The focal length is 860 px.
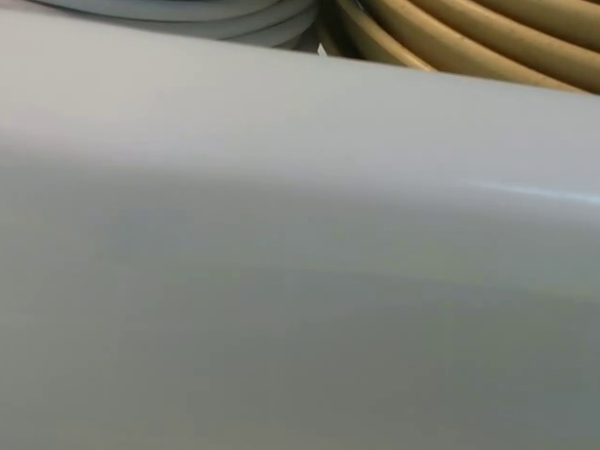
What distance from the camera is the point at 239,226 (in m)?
0.147

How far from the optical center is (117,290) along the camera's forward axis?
0.544 ft

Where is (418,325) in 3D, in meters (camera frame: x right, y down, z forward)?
(0.023, 0.019, 0.164)

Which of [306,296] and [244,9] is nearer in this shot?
[306,296]

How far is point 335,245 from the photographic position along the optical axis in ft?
0.483

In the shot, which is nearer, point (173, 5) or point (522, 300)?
point (522, 300)

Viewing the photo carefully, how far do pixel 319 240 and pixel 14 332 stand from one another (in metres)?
0.071

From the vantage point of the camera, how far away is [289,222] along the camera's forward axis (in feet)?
0.472

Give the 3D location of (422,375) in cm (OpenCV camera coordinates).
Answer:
(2.6, 3.2, 17.9)

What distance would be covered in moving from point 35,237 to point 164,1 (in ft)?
0.282

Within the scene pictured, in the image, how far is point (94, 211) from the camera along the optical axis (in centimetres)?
14.8

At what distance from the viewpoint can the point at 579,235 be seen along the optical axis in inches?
5.17

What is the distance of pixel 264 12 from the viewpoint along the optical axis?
234mm

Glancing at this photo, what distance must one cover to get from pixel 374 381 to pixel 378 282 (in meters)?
0.037

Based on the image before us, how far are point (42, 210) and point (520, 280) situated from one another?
8.0 centimetres

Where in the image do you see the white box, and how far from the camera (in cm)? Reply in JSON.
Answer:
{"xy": [274, 239], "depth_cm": 14.8}

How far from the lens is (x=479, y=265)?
0.480ft
